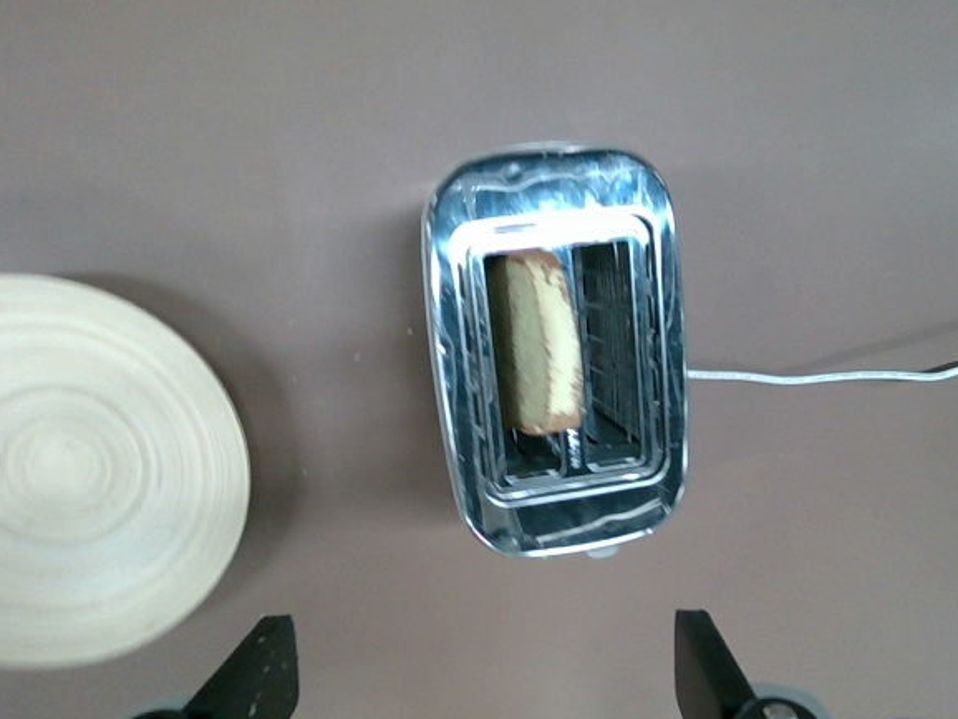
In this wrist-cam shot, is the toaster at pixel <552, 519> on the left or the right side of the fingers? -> right
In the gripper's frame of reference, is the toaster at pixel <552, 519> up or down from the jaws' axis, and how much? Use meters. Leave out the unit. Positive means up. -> -0.05
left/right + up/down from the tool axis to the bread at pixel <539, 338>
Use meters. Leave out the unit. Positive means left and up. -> (-0.02, 0.07)
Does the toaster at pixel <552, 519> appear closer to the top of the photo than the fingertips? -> yes
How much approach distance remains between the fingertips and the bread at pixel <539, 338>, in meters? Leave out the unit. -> 0.19
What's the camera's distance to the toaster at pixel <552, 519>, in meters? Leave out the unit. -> 0.40
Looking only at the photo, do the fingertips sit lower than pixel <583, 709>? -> no
